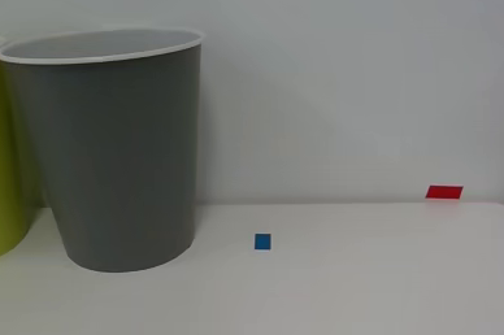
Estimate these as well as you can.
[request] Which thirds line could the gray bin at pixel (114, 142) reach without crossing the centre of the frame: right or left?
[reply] Left.
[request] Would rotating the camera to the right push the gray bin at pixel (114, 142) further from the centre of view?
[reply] Yes.
